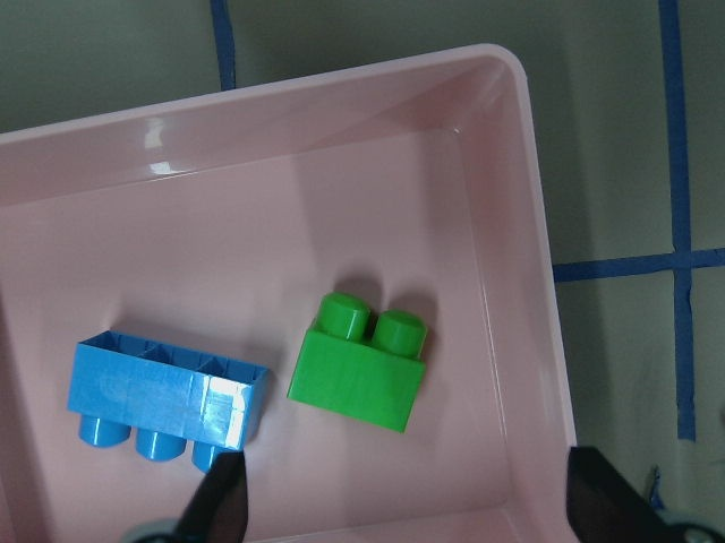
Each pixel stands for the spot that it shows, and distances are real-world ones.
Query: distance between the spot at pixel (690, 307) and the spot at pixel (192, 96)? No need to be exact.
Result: 304 mm
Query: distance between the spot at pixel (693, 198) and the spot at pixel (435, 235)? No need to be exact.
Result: 144 mm
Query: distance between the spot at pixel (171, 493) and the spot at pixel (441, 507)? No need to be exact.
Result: 161 mm
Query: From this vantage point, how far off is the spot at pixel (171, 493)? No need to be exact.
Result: 316 mm
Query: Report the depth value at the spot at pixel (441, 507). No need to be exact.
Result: 310 mm
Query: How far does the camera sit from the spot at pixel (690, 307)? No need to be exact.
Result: 297 mm
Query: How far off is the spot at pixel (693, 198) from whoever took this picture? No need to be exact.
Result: 291 mm
